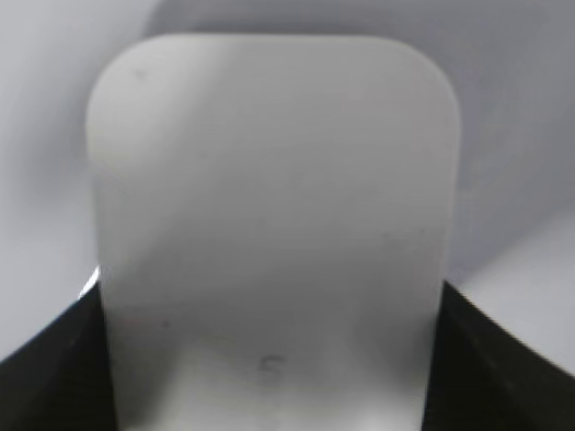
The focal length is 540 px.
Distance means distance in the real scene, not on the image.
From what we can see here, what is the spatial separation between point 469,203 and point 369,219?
5.4 centimetres

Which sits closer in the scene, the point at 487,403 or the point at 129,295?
the point at 487,403

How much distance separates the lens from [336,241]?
99mm

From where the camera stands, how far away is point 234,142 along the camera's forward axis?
9.3 centimetres

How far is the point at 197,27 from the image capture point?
11.9cm

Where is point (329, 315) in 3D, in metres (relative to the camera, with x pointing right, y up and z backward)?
(0.008, -0.019, -0.102)

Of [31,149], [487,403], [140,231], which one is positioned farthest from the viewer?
[31,149]

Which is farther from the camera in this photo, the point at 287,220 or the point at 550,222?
the point at 550,222

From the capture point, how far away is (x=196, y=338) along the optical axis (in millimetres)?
102

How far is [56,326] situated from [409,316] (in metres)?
0.063

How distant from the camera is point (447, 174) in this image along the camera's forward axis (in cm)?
9.6

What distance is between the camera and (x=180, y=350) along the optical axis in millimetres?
103

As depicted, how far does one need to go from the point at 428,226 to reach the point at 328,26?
5.1cm

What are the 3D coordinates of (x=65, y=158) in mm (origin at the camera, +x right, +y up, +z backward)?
(-56, 14, -133)

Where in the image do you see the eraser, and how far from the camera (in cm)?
[271, 234], 9.8 cm

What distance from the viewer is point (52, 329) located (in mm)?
91

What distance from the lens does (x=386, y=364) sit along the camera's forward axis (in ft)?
0.344
